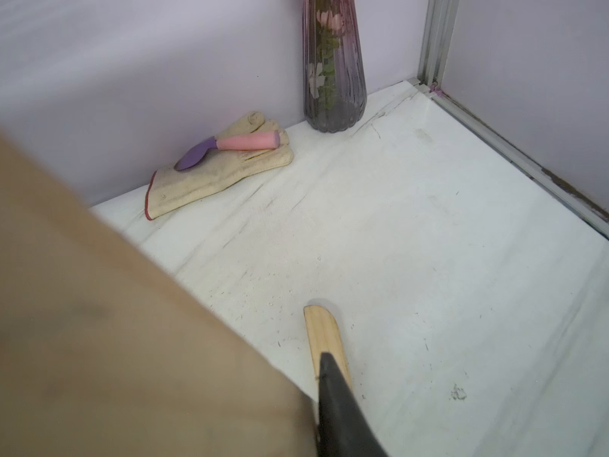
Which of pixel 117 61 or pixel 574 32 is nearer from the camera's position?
pixel 574 32

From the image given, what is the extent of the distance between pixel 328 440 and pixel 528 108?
456 mm

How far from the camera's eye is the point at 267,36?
1.216ft

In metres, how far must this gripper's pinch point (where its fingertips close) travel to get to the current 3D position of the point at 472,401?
0.195

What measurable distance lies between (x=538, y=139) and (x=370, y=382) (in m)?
0.368

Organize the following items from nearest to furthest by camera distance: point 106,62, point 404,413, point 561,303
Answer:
point 404,413 → point 561,303 → point 106,62

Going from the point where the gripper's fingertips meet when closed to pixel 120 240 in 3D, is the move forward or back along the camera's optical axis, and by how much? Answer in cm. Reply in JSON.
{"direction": "back", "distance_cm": 6.0}

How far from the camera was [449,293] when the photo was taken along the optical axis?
0.853 ft

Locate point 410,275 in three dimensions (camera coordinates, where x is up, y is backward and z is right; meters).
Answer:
(-0.045, -0.275, 0.109)

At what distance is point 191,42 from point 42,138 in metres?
0.270

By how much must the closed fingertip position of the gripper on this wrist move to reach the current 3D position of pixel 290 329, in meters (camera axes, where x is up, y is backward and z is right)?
(-0.048, -0.169, -0.009)

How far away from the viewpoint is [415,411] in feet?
0.700

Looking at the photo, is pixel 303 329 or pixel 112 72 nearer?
pixel 303 329

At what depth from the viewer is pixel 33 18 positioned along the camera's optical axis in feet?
0.895

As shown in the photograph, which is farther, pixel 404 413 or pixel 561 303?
pixel 561 303

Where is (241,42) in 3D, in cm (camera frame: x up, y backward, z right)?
(25.4, -36.3, -9.4)

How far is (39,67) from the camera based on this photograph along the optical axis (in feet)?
1.000

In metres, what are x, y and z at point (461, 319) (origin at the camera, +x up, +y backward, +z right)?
(-0.077, -0.246, 0.141)

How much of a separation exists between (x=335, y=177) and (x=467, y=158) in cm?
16.9

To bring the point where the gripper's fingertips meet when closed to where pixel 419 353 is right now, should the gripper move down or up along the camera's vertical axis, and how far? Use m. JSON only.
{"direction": "down", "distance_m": 0.053}

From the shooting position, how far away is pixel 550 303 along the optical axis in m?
0.243

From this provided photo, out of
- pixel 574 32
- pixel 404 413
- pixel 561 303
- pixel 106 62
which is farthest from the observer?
pixel 106 62

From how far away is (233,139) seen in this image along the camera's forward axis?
397 millimetres

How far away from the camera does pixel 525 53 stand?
13.25 inches

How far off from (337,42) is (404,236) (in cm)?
24.5

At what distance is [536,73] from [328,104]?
0.256 metres

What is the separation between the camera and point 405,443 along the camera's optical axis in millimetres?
203
